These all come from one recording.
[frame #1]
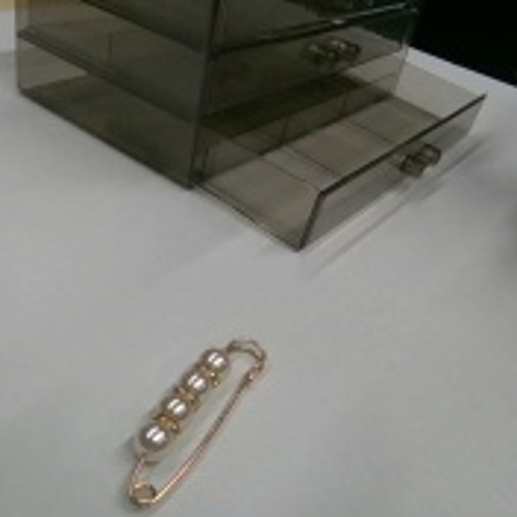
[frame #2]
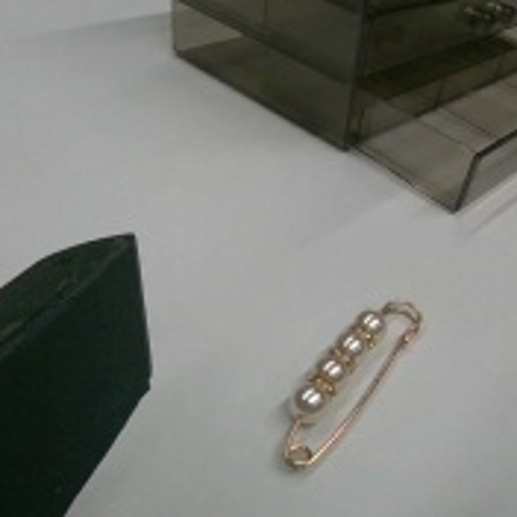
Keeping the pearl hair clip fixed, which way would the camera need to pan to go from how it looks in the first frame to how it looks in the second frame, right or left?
left

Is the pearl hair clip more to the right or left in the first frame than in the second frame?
left

